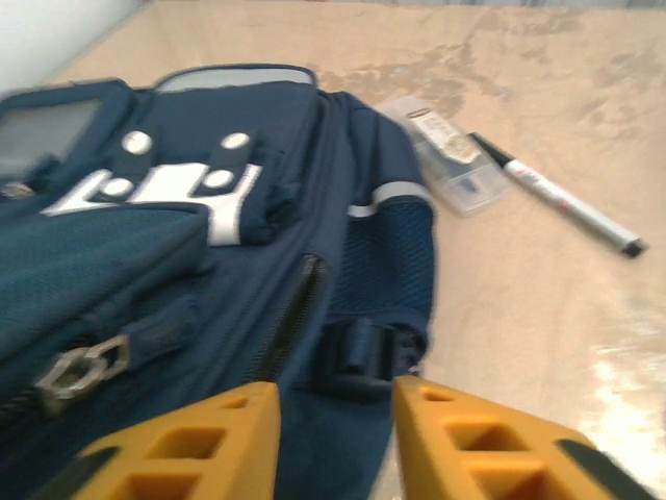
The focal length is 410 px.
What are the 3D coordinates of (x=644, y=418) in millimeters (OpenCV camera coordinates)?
(151, 80, 193)

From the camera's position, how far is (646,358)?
20.9 cm

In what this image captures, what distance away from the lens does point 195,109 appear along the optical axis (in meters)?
0.25

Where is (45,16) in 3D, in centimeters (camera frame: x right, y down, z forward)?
(-38.5, -31.6, 54.7)

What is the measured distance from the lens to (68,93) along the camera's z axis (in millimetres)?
294

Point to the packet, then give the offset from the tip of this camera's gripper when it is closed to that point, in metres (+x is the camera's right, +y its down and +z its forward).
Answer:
(447, 156), offset (0.085, -0.103, 0.205)

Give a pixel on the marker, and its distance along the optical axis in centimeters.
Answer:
[562, 199], 27.4 centimeters

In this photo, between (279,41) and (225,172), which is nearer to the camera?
(225,172)

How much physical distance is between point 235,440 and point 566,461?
50 mm

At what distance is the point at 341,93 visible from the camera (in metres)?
0.28

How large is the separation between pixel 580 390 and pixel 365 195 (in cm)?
15.0

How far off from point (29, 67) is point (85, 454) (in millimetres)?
662

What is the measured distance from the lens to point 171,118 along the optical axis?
24.8cm

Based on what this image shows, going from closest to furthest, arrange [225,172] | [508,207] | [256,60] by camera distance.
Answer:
[225,172]
[508,207]
[256,60]

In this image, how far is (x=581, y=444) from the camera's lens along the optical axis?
62 millimetres

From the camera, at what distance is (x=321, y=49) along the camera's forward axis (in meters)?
0.45

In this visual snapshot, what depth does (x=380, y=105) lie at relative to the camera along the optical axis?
14.44 inches

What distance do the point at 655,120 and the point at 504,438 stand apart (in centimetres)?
36.4

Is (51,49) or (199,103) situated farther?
(51,49)
